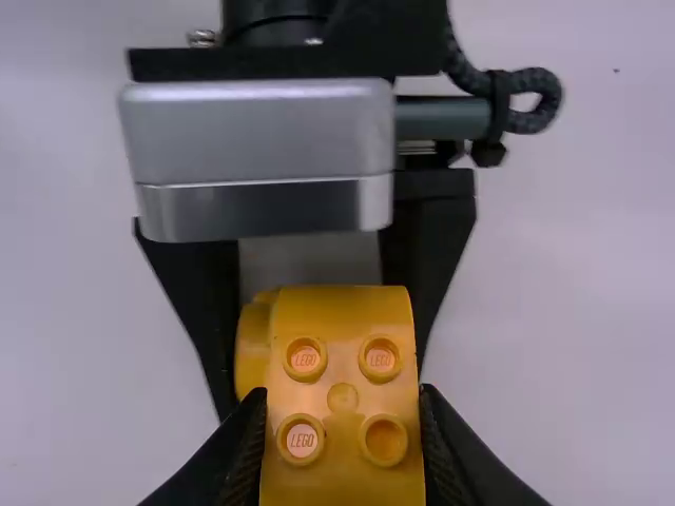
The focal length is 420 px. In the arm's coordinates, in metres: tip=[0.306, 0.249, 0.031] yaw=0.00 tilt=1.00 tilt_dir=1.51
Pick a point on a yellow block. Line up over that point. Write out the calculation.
Yellow block: pixel (329, 350)
Going straight down, the gripper lands at: (341, 409)
Error right in the image ≈ -0.003 m
Error up in the image ≈ 0.010 m
Image right, in the arm's axes = (cos(yaw), sin(yaw)) = (cos(0.00), sin(0.00)) = (1.000, 0.000)
Image up, in the arm's axes = (-sin(yaw), cos(yaw)) = (0.000, 1.000)
Move = error right · image right + error up · image up = -0.003 · (1.000, 0.000) + 0.010 · (0.000, 1.000) = (-0.003, 0.010) m
Target = tip + move = (0.306, 0.249) + (-0.003, 0.010) = (0.303, 0.259) m
Length of the move = √((-0.003)² + 0.010²) = 0.010 m
Lined up before the move (within 0.02 m)? 0.010 < 0.02, so yes
